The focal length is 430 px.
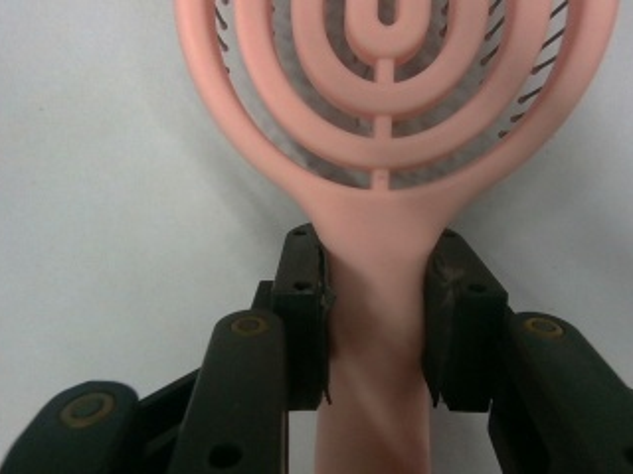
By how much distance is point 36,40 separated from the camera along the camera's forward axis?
4.11 inches

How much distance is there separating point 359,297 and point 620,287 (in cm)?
7.7

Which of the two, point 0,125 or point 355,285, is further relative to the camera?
point 0,125

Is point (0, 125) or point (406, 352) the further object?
point (0, 125)

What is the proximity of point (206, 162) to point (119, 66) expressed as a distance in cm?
3.1

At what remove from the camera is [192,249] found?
10.8 cm

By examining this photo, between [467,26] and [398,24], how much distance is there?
0.01m

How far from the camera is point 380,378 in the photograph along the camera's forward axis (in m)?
0.08

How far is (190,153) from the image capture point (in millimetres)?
106

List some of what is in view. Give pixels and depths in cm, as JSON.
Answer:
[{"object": "pink hairbrush", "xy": [394, 127], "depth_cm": 7.3}]

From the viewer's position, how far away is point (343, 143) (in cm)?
6.9

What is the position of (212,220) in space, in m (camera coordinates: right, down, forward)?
(-0.026, -0.004, 0.108)

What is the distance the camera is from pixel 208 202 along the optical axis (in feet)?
0.35

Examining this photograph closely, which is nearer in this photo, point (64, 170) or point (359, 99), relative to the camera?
point (359, 99)

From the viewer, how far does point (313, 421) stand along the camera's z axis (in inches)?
4.06

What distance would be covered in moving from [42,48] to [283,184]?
0.253ft

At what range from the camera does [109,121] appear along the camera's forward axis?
0.11 m

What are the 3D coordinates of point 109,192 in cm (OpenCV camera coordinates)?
(-5.1, -1.1, 10.7)
